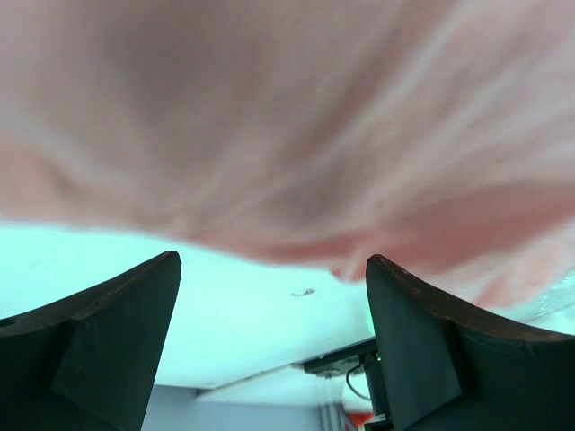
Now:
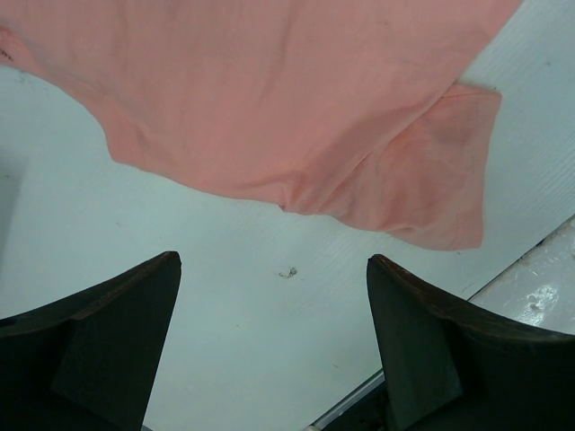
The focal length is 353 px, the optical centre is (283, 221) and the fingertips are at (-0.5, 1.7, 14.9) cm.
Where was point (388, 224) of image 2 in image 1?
[483, 300]
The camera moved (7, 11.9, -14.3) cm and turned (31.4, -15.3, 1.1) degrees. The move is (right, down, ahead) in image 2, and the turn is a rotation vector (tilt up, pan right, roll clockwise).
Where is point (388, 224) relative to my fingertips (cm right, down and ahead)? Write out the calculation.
Match in image 1: (483, 300)
Lens distortion: small
Without the rotation = (483, 300) rotated by (-31.4, 15.3, -1.1) degrees = (777, 629)
Shift in y = 629 - 224 = 405 px
Pixels from centre = 629 - 221 = 408 px
Depth = (focal length * move down - pixels from centre * move ahead) / shift = (353 * 11.9 - 408 * (-14.3)) / 405 = (4200.7 - (-5834.4)) / 405 = 10035.1 / 405 = 24.8 cm
Right of the camera = (x - centre x) * depth / focal length = (388 - 283) * 24.8 / 353 = 7.4 cm
Down from the camera = (y - centre y) * depth / focal length = (224 - 221) * 24.8 / 353 = 0.2 cm
From the fingertips = (right, down, depth) - fingertips = (7.4, 0.2, 24.8) - (-0.5, 1.7, 14.9) = (7.9, -1.5, 9.9) cm
Between the fingers? no
